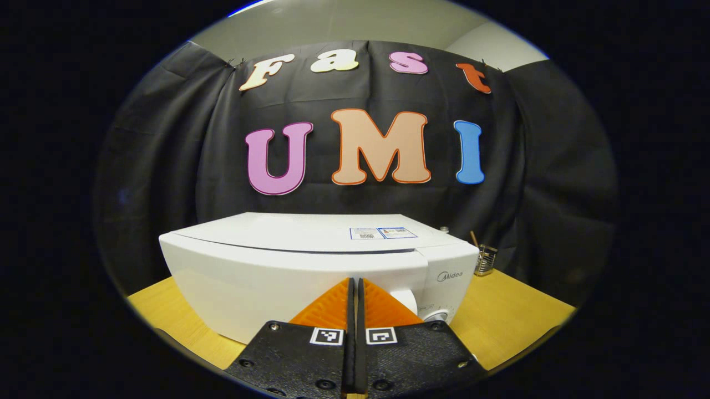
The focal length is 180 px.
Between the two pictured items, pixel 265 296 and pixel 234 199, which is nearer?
pixel 265 296

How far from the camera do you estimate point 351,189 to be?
0.597 meters

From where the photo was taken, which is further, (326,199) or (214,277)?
(326,199)

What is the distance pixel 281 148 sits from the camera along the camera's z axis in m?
0.600

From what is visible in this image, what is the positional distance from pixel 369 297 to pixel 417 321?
42 millimetres

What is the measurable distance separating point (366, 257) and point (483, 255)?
0.532 m

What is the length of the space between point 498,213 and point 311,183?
764 millimetres

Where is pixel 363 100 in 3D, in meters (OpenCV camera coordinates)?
(0.036, -0.434, 0.564)

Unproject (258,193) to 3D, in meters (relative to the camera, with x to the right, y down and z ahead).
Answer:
(-0.375, -0.041, 0.623)

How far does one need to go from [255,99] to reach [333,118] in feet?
1.404

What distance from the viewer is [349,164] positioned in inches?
22.92

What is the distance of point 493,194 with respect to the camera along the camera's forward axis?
1.781 feet

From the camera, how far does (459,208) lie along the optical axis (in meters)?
0.595

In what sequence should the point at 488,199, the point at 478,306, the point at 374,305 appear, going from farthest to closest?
1. the point at 488,199
2. the point at 478,306
3. the point at 374,305

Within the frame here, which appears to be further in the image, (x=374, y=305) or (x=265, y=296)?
(x=265, y=296)

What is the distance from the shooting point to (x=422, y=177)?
0.585 metres

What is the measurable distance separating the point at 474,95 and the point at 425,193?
622 millimetres

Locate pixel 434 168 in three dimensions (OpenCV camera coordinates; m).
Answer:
(0.290, -0.141, 0.587)

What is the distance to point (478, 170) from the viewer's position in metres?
0.564

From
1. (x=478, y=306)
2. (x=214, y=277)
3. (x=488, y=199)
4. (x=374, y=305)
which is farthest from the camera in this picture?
(x=488, y=199)

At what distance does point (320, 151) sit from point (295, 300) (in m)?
0.548

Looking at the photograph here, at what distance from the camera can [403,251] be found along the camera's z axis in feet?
0.562

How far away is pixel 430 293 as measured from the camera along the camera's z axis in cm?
15.0
